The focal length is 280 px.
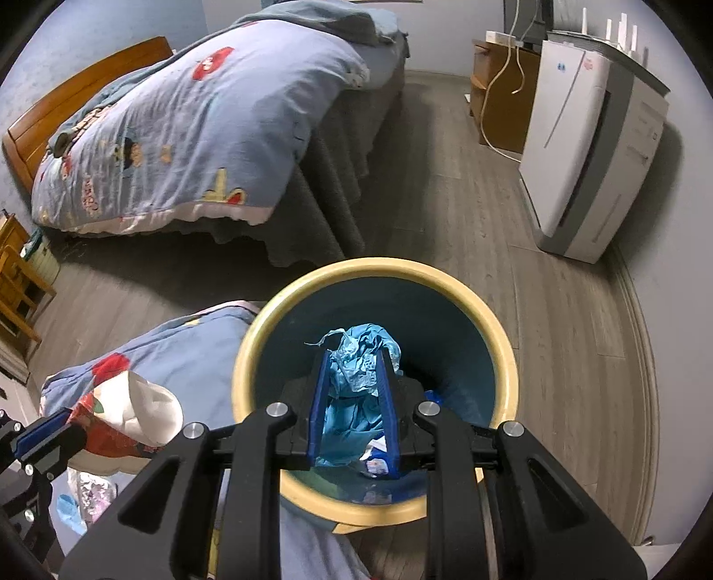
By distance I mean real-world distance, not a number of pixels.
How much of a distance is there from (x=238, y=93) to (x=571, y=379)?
74.7 cm

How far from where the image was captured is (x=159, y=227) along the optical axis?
440 mm

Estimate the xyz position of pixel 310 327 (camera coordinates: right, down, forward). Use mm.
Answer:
(-50, 41, 316)

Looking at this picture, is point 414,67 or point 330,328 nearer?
point 330,328

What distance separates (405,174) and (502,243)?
0.411 metres

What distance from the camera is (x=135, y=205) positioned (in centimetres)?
45.3

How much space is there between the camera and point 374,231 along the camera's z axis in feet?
2.335

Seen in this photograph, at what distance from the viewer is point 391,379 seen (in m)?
0.096

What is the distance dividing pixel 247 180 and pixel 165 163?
27.0cm

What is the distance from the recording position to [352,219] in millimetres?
475

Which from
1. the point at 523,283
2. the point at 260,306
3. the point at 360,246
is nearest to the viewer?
the point at 260,306

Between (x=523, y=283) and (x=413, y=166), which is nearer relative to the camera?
(x=523, y=283)

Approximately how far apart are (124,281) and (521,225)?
4.279ft

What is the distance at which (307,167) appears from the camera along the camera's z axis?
372 millimetres

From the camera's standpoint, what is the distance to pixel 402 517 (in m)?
0.153

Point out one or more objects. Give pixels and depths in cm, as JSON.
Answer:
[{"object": "bin", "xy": [504, 339], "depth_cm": 22.8}]

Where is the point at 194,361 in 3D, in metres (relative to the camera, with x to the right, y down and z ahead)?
(-0.182, 0.079, 0.270)

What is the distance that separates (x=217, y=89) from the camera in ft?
0.798
